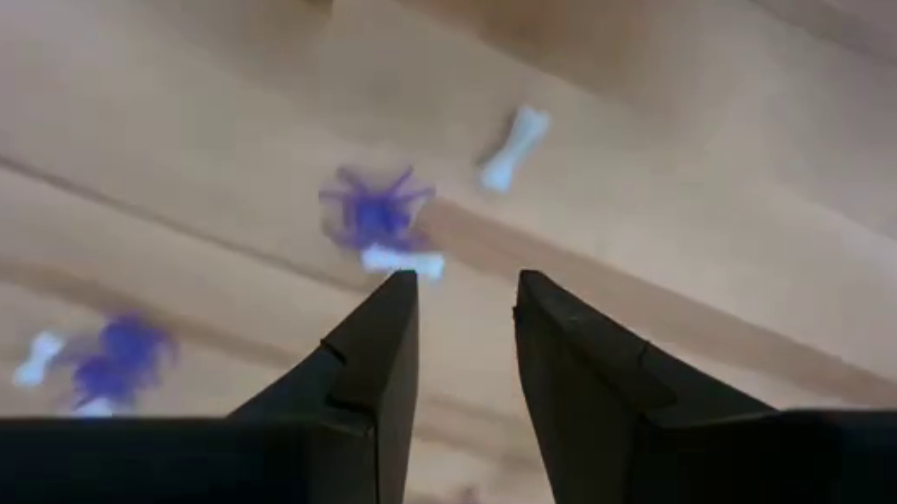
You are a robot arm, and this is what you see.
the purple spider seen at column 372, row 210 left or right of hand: left
